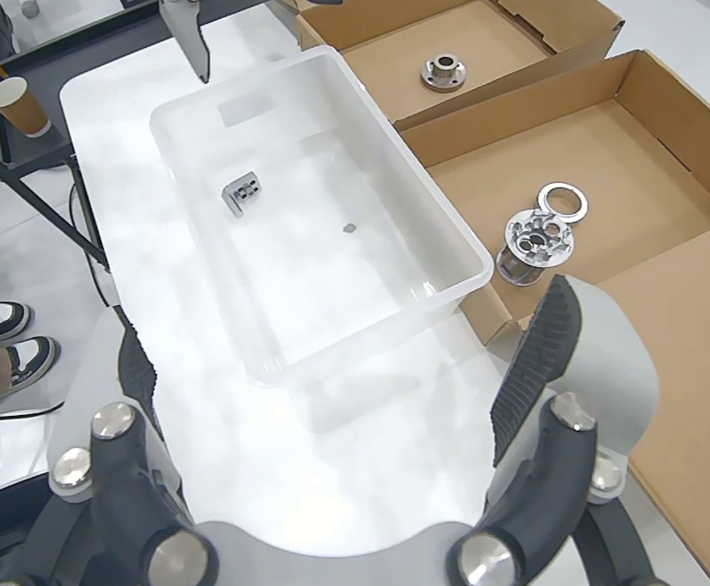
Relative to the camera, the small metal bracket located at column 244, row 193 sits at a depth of 44 cm.
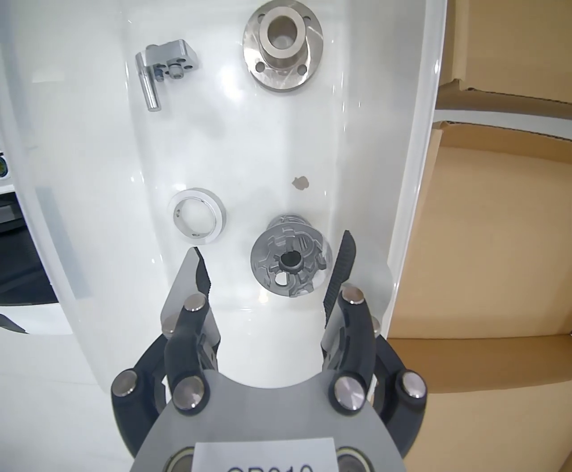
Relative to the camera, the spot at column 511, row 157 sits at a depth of 18 cm.
